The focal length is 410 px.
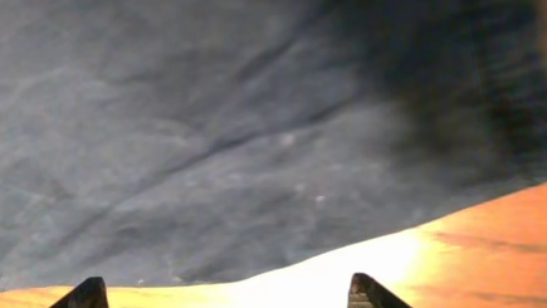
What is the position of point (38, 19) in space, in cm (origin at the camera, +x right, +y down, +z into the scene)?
(-7.5, -4.3, 12.3)

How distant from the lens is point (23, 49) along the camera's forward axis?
0.129 metres

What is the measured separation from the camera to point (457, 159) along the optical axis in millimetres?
122

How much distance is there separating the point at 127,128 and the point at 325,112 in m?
0.068

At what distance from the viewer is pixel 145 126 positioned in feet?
0.447

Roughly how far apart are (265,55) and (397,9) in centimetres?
3.6

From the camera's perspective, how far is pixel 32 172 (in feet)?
0.519

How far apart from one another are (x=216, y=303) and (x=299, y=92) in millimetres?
106

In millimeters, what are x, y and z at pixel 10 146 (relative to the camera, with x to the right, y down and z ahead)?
(-106, -3, 153)

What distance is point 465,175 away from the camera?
4.90 inches

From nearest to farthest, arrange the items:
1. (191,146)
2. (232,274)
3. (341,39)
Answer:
1. (341,39)
2. (191,146)
3. (232,274)

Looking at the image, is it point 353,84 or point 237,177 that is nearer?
point 353,84

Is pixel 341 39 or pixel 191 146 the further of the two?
pixel 191 146

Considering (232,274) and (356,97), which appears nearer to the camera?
(356,97)

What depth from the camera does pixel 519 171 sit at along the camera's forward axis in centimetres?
12.0

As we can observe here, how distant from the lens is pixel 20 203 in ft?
0.553

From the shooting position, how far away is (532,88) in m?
0.109

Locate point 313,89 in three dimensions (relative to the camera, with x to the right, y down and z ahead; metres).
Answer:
(0.011, -0.018, 0.119)

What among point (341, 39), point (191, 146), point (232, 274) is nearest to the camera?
point (341, 39)

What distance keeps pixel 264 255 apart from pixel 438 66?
0.089m

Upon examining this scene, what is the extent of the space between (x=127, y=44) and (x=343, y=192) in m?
0.083

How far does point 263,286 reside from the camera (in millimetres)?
165

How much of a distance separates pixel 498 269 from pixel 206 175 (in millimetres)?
100
